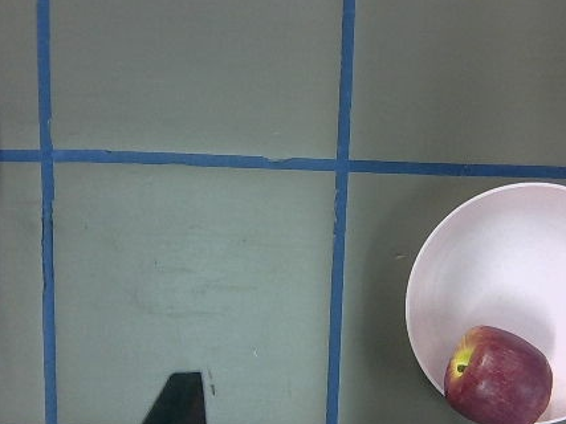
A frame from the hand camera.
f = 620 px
The real-world width of the apple is close to 0.075 meters.
